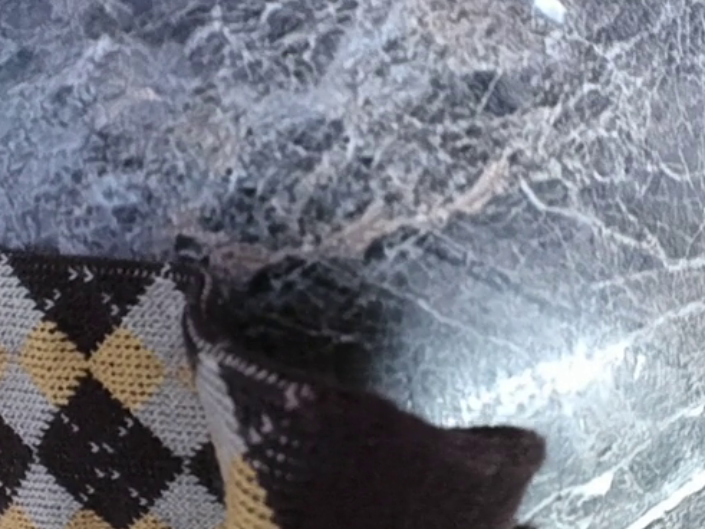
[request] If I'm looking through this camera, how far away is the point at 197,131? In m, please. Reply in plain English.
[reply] 0.076 m, roughly.
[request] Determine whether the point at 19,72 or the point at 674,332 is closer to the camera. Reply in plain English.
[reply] The point at 19,72 is in front.
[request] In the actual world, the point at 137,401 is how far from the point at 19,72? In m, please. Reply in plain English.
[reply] About 0.063 m, straight-line.
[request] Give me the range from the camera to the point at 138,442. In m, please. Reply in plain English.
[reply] 0.079 m.
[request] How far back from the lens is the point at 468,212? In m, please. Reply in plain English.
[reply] Its depth is about 0.084 m.
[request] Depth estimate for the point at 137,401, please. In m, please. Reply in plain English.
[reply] Looks like 0.078 m.
